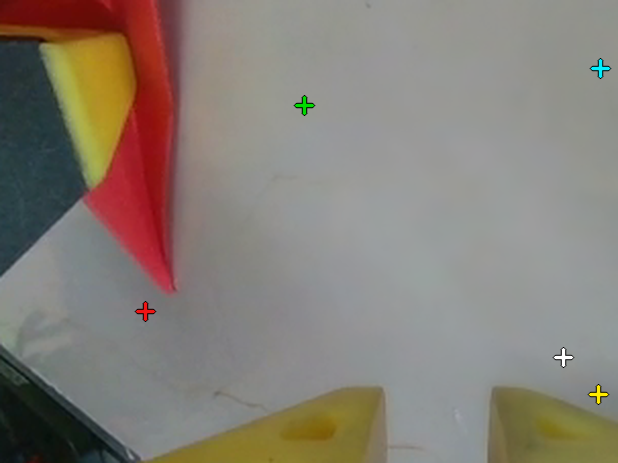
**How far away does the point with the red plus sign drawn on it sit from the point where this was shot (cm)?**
About 27.7 centimeters.

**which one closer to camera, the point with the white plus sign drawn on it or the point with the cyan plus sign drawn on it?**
Looks like the point with the cyan plus sign drawn on it.

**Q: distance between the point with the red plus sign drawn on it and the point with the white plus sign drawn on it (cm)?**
Around 17.5 centimeters.

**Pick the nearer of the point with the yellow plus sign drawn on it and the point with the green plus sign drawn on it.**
the point with the yellow plus sign drawn on it

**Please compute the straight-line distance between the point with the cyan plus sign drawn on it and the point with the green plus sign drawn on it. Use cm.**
Just about 7.0 centimeters.

